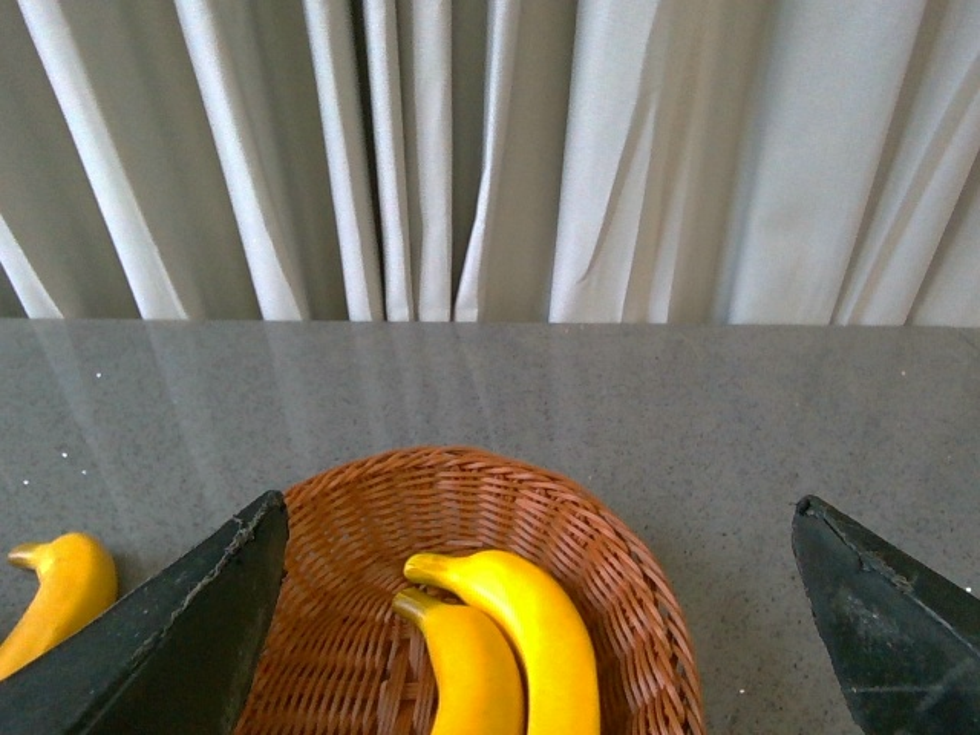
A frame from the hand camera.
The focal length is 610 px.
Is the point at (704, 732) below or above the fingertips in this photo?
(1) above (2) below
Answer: 2
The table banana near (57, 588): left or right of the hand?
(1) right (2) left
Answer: 2
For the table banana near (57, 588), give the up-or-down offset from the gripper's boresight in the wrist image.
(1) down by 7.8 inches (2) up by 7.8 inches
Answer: 1
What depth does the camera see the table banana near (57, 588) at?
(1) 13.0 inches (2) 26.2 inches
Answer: 1
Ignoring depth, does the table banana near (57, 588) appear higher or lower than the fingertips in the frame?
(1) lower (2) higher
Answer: 1
